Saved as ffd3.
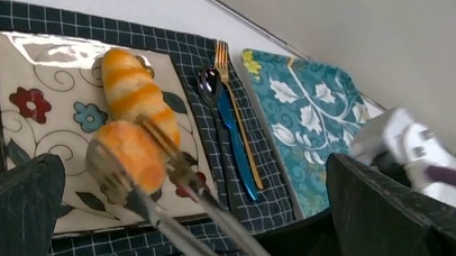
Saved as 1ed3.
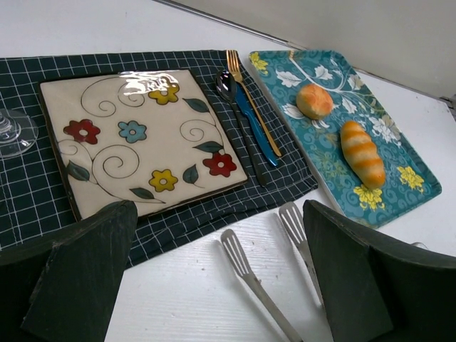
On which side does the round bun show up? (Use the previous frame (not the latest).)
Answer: Left
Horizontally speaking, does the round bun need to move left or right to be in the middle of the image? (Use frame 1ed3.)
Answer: Left
